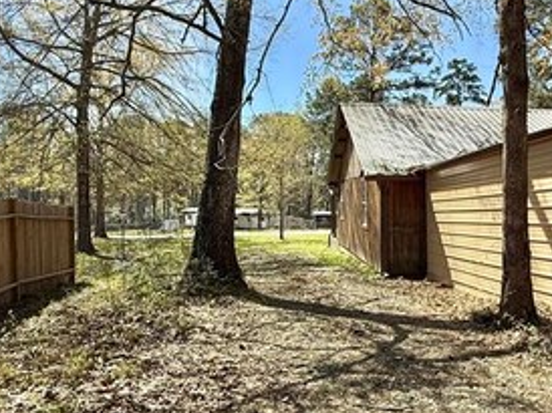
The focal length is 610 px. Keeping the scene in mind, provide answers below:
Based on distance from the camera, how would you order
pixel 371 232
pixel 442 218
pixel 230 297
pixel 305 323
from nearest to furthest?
pixel 305 323 < pixel 230 297 < pixel 442 218 < pixel 371 232

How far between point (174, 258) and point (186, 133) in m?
2.97

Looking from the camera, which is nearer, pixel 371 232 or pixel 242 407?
pixel 242 407

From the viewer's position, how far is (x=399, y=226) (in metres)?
13.5

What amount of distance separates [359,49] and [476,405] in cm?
794

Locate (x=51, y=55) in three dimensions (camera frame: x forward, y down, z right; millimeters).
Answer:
(11738, -2628, -3788)

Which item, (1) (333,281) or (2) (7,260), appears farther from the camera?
(1) (333,281)

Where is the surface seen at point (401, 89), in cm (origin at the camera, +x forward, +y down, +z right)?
(3572, -695, 765)

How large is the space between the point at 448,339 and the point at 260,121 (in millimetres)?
31872

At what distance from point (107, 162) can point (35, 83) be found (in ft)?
12.6

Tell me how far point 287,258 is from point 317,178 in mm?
30534

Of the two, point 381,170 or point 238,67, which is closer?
point 238,67

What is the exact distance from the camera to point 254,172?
106 ft

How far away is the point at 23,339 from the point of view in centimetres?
741

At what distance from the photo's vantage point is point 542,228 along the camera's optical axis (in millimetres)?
7519

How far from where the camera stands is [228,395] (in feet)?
16.6

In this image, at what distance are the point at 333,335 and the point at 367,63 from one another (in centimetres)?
842

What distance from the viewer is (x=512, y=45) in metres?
7.06

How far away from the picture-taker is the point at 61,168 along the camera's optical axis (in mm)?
20639

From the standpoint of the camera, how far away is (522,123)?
7045mm

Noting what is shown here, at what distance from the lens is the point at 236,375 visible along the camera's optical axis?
5.61 meters

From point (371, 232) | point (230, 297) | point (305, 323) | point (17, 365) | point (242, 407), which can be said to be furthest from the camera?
point (371, 232)

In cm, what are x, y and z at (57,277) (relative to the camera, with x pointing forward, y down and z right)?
(1213, 132, -387)
